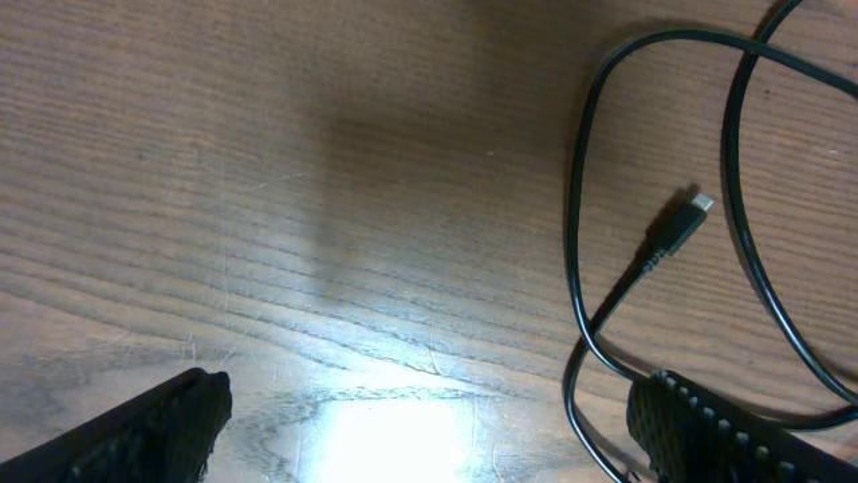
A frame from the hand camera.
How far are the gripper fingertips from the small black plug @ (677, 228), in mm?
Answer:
130
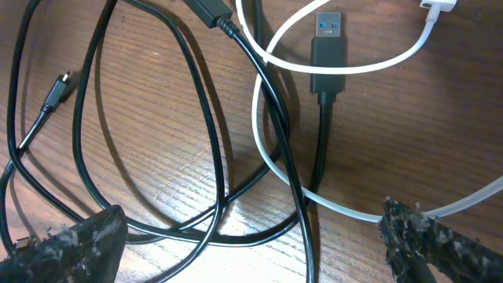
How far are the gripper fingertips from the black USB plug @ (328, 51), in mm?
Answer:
95
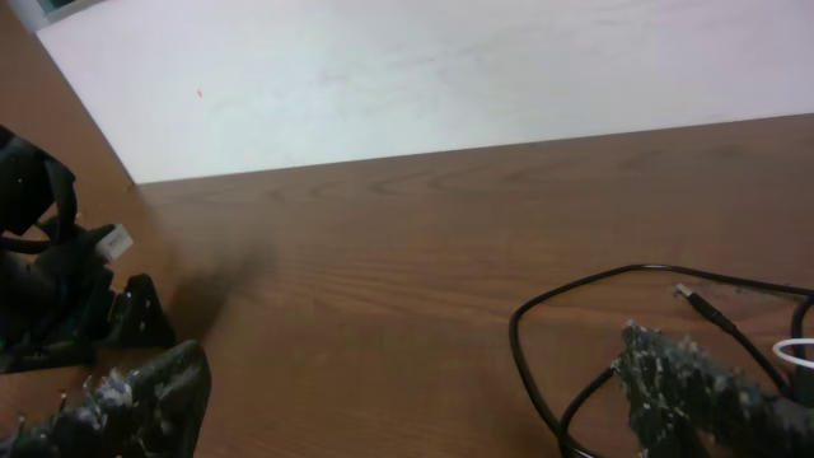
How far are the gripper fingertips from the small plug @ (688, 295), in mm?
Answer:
287
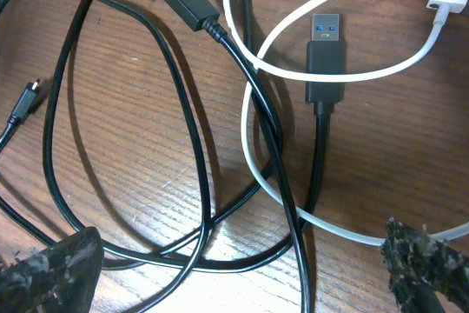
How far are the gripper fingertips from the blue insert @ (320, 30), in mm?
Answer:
105
